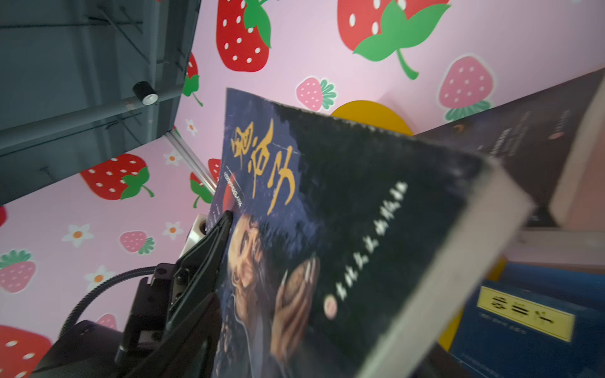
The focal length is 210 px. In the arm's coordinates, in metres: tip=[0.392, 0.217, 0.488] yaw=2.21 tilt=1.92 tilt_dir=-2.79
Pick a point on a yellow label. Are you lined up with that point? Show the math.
Yellow label: pixel (524, 317)
Going straight down, the gripper lands at: (297, 305)
Gap right in the picture ≈ 0.161 m
Gap up in the picture ≈ 0.178 m (as if seen from straight overhead; perspective puts the point's pixel below the landing spot)
Picture right, in the arm's axes = (cos(yaw), sin(yaw)) = (cos(2.21), sin(2.21)) = (-0.597, 0.803)
Picture up, in the arm's axes = (-sin(yaw), cos(yaw)) = (-0.803, -0.597)
Move = gap right × picture right + gap up × picture up = 0.161 × (-0.597, 0.803) + 0.178 × (-0.803, -0.597) = (-0.239, 0.023) m
Goal = tip + move = (0.392, 0.217) + (-0.239, 0.023) = (0.153, 0.240) m
Distance to move = √((-0.239)² + 0.023²) = 0.240 m
Lined up (within 0.02 m)? 0.240 ≥ 0.02, so no
